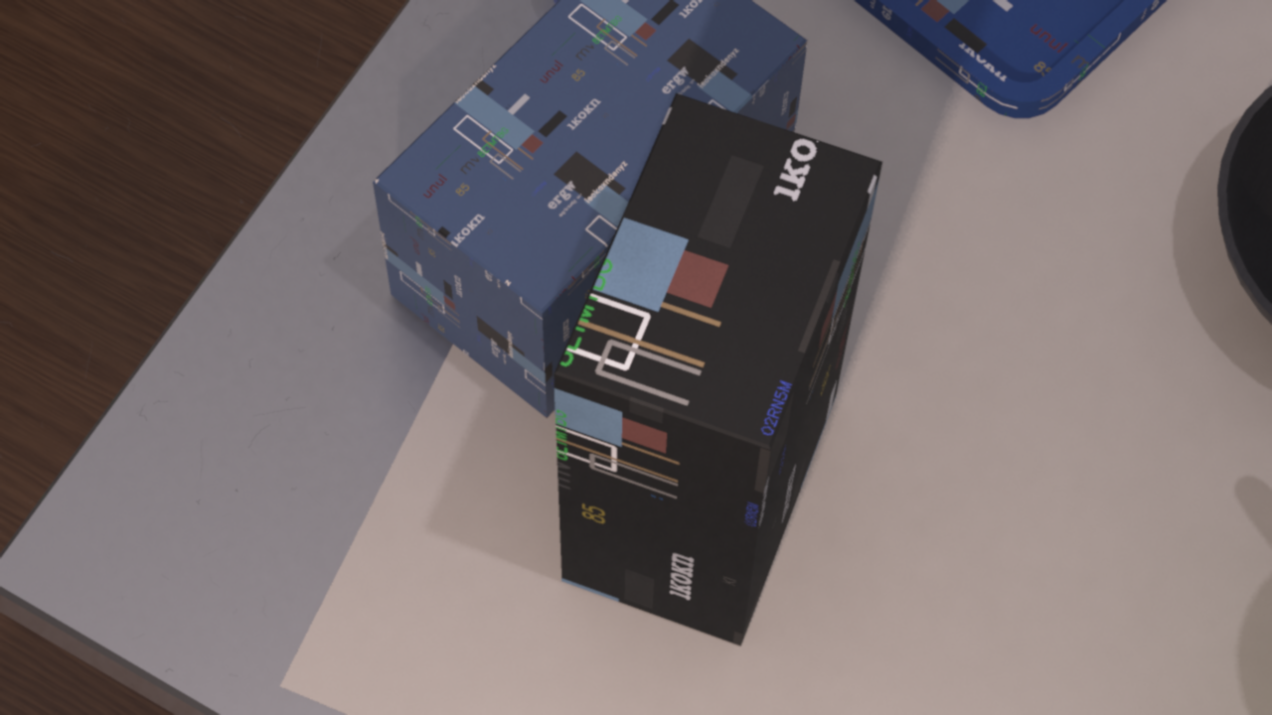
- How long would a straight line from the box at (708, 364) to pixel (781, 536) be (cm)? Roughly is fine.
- Approx. 16 cm.
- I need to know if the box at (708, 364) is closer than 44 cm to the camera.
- No.
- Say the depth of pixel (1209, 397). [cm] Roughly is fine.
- Approx. 86 cm.
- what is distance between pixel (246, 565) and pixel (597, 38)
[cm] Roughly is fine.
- Approx. 20 cm.
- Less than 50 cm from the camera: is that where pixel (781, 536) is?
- No.
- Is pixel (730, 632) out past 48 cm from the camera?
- Yes.
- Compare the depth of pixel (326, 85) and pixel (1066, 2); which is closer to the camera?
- Pixel (1066, 2).
